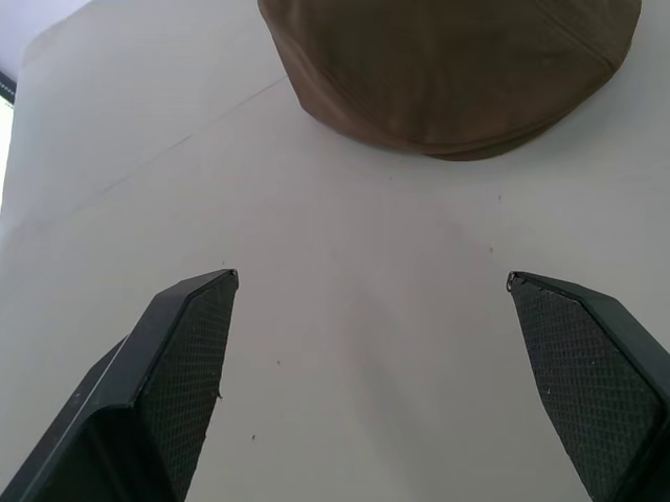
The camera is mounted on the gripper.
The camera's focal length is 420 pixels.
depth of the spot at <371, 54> 22 cm
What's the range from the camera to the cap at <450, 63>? 21 cm
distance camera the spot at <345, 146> 26 cm
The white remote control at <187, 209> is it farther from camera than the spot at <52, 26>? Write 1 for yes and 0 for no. not in view
